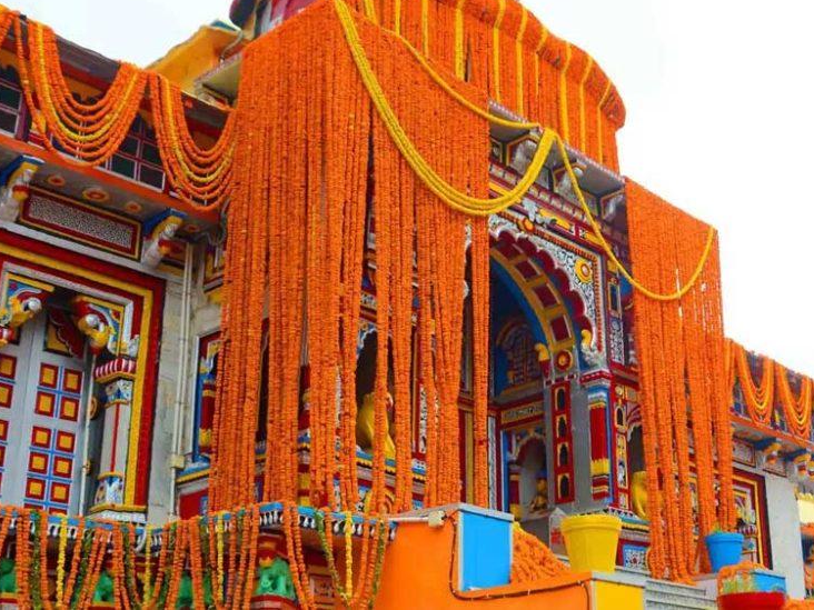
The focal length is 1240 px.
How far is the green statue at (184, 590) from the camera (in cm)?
996.9
